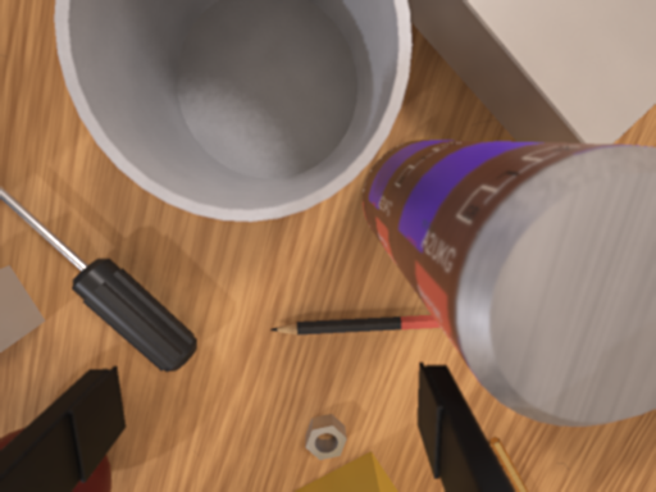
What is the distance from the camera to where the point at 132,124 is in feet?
0.403

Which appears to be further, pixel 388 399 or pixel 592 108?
pixel 388 399

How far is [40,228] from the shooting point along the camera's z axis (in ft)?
0.596

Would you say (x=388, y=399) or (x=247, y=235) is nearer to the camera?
(x=247, y=235)

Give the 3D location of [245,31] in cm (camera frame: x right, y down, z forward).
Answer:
(-3.4, -9.0, 17.4)

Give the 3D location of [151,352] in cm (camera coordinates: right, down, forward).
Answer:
(-8.0, 4.9, 19.1)

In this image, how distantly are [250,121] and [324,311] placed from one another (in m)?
0.098

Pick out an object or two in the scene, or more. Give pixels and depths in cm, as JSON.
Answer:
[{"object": "pencil", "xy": [359, 324], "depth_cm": 20.7}, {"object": "nut", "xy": [329, 443], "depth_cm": 22.8}, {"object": "mug", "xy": [237, 95], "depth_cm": 18.1}, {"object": "screwdriver", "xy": [122, 301], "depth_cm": 18.4}, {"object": "can", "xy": [532, 267], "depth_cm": 6.8}]

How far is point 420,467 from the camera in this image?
9.43 inches

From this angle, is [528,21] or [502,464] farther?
[502,464]

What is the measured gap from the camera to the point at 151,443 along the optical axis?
0.227 metres

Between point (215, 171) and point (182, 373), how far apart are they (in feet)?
0.371

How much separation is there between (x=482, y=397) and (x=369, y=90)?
0.578 ft

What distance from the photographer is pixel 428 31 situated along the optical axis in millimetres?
174

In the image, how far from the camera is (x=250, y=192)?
0.142 meters

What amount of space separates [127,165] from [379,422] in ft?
0.620

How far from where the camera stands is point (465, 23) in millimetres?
145

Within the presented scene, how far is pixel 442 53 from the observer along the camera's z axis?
0.591 ft
